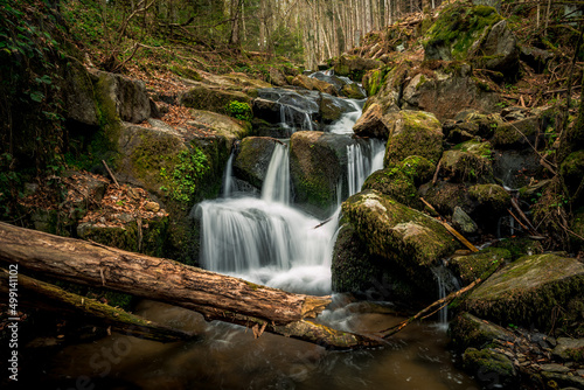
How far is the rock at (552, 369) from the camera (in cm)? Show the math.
Opposite edges: (539, 366), (570, 369)
Physical size ≈ 32.2 cm
Size in the image = √((570 - 539)² + (369 - 366)²) = 31 px
Focal length ≈ 290 px
Depth = focal length · physical size / size in the image = 290 · 32.2 / 31 = 301.2 cm
